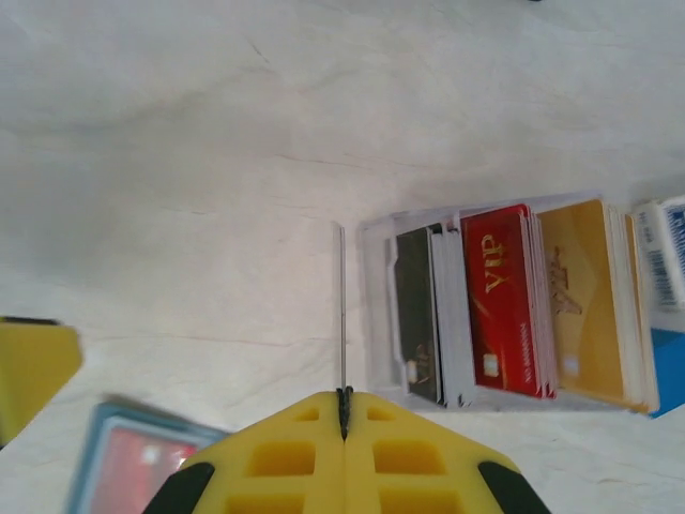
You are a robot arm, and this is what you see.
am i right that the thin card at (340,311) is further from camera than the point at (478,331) Yes
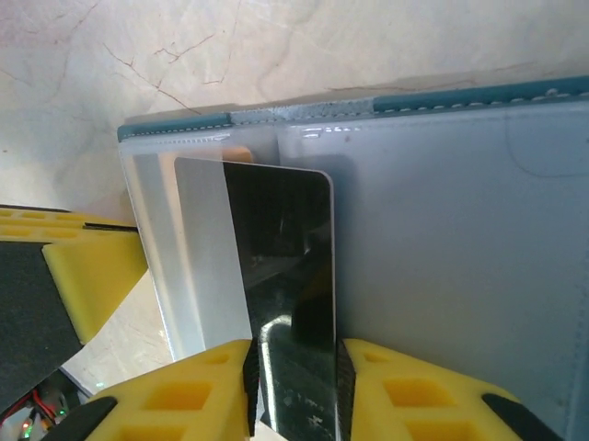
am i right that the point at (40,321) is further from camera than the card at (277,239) Yes
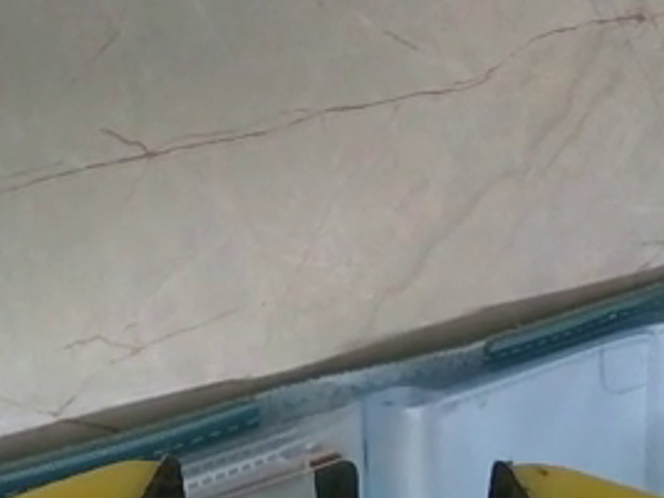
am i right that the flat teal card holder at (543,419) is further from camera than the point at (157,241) Yes
